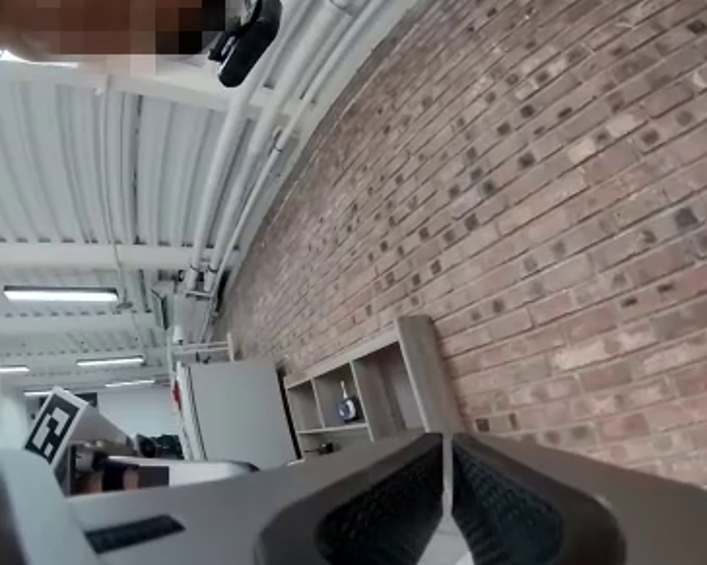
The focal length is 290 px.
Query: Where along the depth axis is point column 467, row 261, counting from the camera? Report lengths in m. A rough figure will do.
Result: 0.7
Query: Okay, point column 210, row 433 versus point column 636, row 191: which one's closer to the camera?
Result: point column 636, row 191
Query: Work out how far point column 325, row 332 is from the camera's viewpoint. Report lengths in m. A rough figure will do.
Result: 1.4
